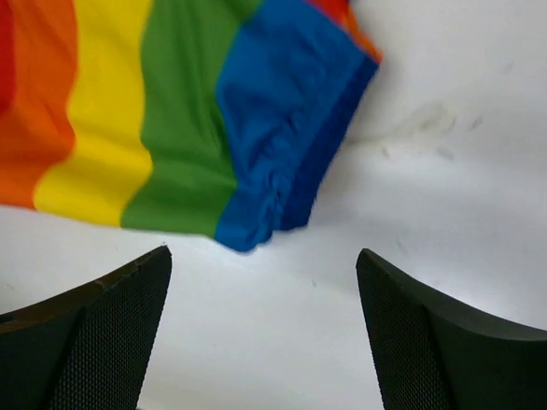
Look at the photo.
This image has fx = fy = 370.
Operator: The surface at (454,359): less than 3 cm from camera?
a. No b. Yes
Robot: a.
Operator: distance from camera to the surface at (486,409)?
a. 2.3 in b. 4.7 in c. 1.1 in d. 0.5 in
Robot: a.
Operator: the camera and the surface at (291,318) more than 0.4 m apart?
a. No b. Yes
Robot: a.
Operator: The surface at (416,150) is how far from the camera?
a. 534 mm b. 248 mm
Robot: b.
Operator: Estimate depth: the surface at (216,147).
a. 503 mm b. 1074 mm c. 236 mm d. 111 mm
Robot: c.
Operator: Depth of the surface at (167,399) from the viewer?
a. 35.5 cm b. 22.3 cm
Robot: a.
